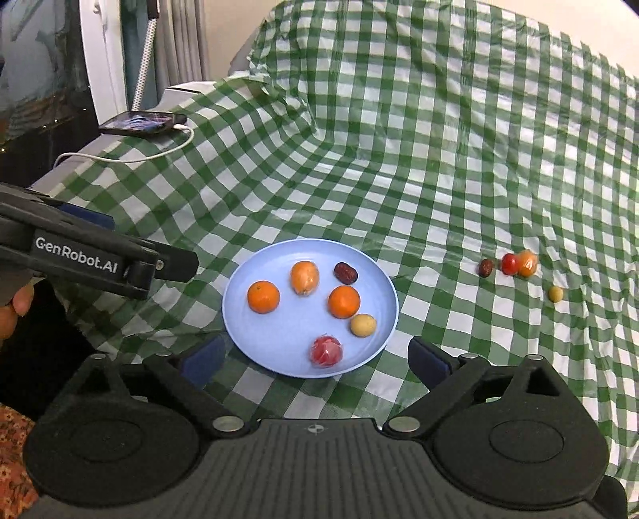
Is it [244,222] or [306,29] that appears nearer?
[244,222]

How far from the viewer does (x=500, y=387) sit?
7.5cm

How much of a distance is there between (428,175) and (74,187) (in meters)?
0.623

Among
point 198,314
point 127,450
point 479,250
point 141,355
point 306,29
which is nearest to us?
point 127,450

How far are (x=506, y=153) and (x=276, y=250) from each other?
1.716 feet

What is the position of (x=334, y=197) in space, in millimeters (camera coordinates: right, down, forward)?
(30, -122, 523)

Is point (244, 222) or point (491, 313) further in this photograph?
point (244, 222)

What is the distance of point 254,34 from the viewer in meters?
0.625

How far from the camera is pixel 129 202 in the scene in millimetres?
312

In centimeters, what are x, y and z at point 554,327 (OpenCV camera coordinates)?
(34.1, 8.8, 32.4)

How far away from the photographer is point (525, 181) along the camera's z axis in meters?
0.510

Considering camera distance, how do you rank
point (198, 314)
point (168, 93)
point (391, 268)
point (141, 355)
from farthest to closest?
point (168, 93) > point (391, 268) > point (198, 314) > point (141, 355)

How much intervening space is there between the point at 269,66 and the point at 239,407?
0.737 meters

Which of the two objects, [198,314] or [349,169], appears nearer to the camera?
[198,314]

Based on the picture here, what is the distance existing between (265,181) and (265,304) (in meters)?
0.276

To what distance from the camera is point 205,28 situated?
78.4 centimetres

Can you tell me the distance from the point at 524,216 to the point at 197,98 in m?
0.665

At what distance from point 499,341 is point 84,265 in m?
0.398

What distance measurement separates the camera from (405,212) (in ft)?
1.643

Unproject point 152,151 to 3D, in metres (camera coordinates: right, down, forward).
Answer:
(-0.239, -0.165, 0.360)

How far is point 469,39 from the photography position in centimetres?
44.4

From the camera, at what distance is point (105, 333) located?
27.7cm

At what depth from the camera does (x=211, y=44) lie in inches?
33.17
